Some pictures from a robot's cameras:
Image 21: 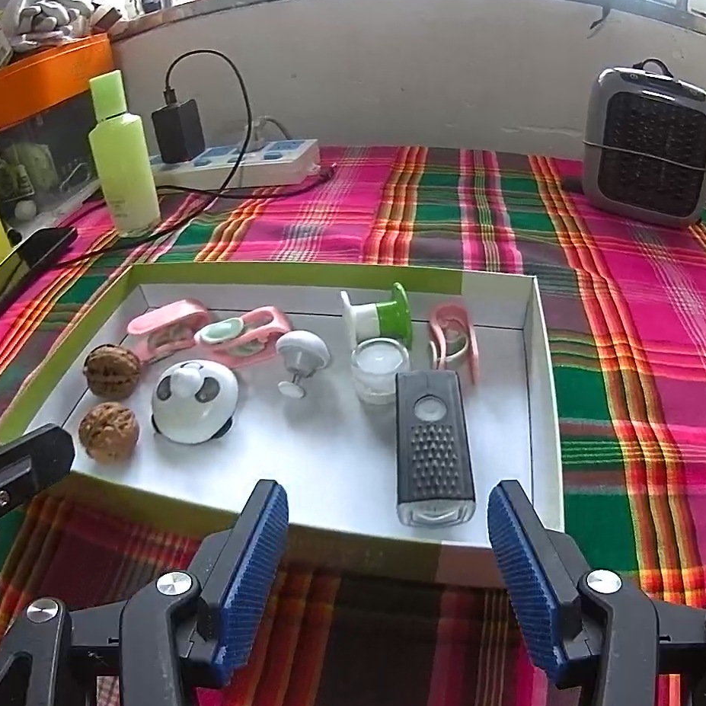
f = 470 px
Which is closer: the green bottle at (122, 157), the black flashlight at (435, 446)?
It's the black flashlight.
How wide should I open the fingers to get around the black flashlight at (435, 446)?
About 2.7 cm.
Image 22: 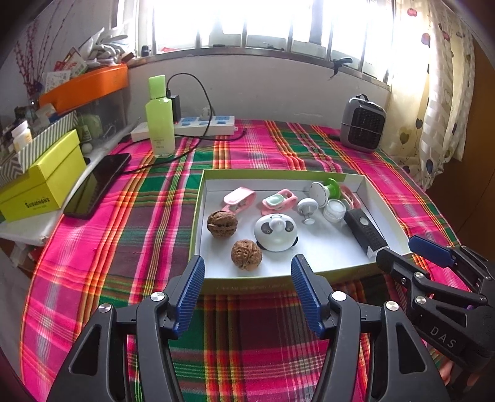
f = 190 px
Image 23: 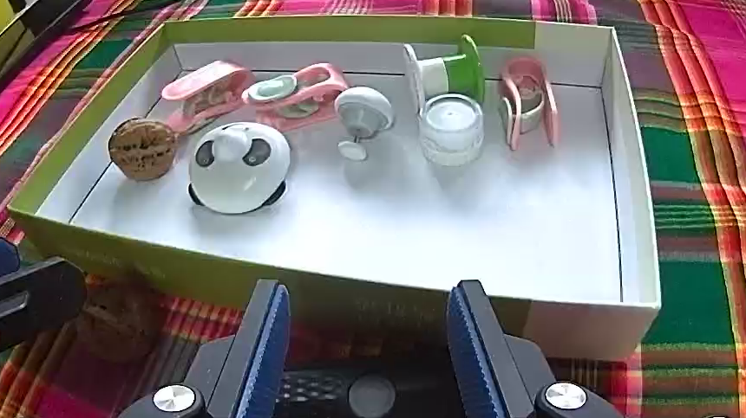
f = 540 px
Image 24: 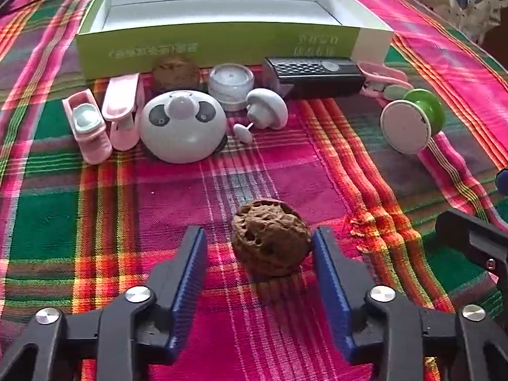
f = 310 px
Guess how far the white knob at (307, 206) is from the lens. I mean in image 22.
The camera is 22.1 cm from the white knob at (307, 206).
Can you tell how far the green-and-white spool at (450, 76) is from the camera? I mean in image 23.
23.1 cm, roughly.
